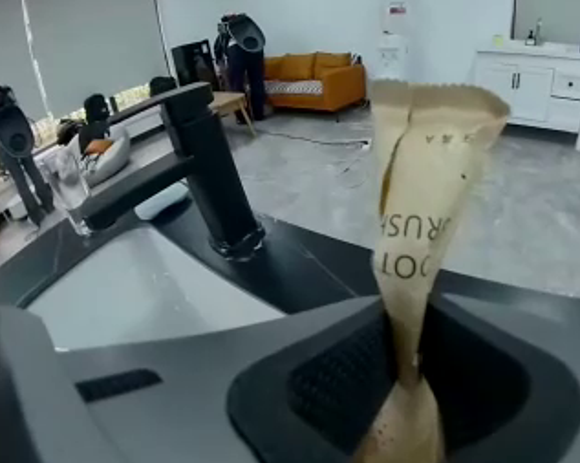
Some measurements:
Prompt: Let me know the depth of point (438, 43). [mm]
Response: 1989 millimeters

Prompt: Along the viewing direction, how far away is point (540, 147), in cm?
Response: 145.0 centimeters

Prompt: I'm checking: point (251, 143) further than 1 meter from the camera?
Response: yes

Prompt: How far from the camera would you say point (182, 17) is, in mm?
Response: 3528 millimeters

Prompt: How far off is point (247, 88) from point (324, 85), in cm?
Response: 108.7 centimeters

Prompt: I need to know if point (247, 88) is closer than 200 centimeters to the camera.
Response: no

